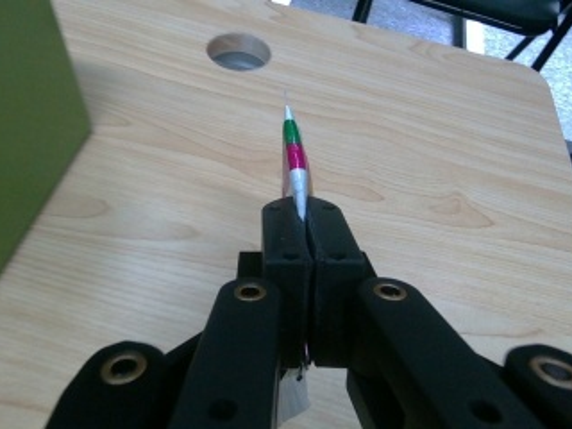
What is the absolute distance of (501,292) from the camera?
0.21 metres

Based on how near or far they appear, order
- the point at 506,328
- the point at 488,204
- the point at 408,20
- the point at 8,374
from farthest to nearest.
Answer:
the point at 408,20 > the point at 488,204 > the point at 506,328 > the point at 8,374

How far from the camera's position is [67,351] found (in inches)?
6.25

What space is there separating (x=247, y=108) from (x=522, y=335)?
206 mm

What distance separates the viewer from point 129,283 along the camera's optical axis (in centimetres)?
18.1

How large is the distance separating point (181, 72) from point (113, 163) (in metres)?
0.10

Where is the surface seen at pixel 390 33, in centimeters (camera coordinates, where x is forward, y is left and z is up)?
(34.9, -9.2, 16.0)

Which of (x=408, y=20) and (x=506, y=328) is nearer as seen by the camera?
(x=506, y=328)

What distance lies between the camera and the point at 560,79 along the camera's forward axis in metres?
1.58

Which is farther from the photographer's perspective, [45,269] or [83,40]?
[83,40]

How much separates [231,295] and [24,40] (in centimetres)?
15.8

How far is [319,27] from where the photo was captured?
33.6cm

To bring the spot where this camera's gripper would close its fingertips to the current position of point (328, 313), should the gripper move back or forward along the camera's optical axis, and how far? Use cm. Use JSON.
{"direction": "back", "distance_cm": 2.9}

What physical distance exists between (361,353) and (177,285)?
128 mm

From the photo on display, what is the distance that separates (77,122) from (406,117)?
8.57 inches

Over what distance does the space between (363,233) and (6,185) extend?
0.18 m

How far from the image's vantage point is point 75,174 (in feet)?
0.69

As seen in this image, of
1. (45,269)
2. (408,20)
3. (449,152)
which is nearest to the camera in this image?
(45,269)

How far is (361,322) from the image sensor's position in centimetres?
7.5

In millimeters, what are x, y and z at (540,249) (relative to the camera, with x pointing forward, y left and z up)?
(237, -148, -20)

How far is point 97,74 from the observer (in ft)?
0.85

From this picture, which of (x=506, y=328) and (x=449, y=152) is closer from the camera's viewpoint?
(x=506, y=328)

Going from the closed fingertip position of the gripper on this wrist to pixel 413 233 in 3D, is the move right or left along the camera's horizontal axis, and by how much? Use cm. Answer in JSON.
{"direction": "right", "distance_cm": 7.2}

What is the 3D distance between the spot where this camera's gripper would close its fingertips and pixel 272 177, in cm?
12.4

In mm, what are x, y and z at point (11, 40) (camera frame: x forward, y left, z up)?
(149, 111, 71)

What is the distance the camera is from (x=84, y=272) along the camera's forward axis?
18.0 centimetres

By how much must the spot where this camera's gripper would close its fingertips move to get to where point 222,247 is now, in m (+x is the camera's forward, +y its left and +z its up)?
(0.088, 0.034, -0.009)
